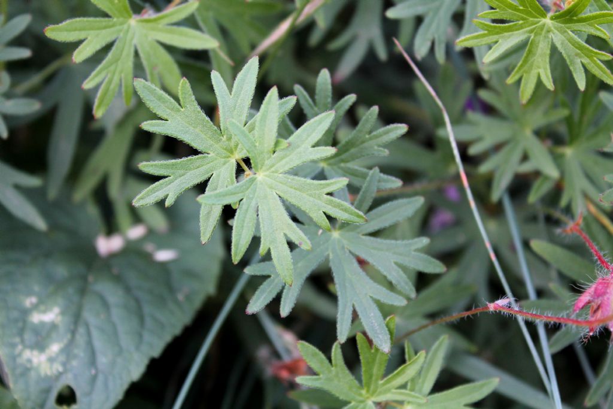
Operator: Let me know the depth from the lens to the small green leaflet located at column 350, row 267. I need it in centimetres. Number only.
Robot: 17.9
